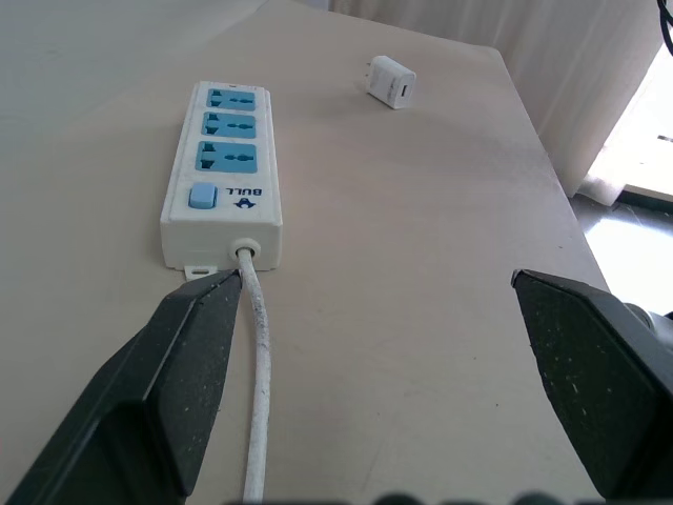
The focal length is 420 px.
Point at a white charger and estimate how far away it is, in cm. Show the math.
Location: (391, 81)
Opposite edges: (369, 70), (410, 94)
Apparent span = sqrt((410 - 369)**2 + (94 - 70)**2) = 48 px
Actual span ~ 4.7 cm
Depth = focal length * actual span / apparent span = 420 * 4.7 / 48 = 41.1 cm
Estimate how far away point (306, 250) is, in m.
0.232
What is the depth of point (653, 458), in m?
0.060
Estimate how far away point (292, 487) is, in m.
0.141
